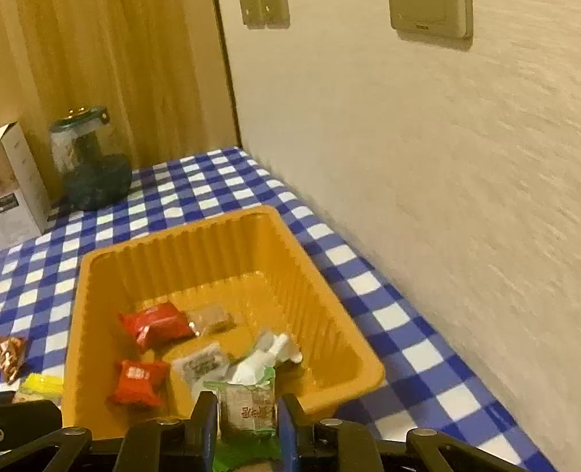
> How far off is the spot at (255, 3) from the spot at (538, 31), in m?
about 0.454 m
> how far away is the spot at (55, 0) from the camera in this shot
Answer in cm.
about 58.6 cm
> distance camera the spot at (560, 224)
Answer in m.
about 0.217 m
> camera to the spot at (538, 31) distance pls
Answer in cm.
about 19.0 cm
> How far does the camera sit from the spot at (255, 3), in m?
about 0.546 m
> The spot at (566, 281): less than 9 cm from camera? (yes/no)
no
